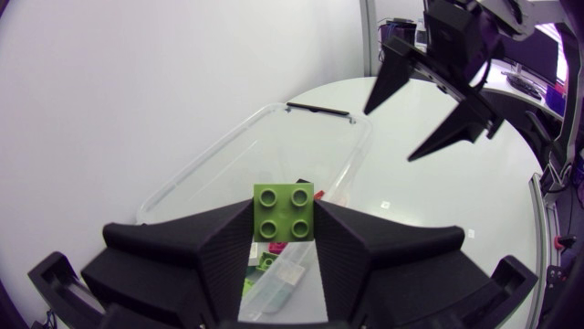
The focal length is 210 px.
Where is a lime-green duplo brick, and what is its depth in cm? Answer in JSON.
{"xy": [284, 212], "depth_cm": 9.8}
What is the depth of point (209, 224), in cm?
6.1
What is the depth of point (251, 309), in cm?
11.3
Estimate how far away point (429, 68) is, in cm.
16.1
